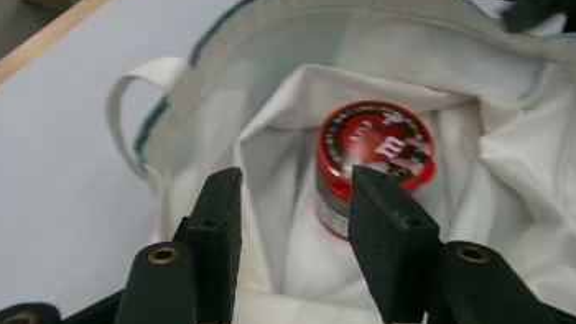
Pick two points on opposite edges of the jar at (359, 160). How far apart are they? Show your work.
Physical size ≈ 7.0 cm
Endpoints: (318, 189), (420, 120)
Apparent size = √((420 - 318)² + (189 - 120)²) = 123 px
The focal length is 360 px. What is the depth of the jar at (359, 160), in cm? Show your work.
Depth = focal length × physical size / apparent size = 360 × 7.0 / 123 = 20.5 cm
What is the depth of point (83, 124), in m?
0.340
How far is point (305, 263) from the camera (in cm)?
23.7
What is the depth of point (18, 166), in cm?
31.9
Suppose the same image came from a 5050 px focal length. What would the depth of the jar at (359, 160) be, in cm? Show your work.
Depth = focal length × physical size / apparent size = 5050 × 7.0 / 123 = 287.4 cm
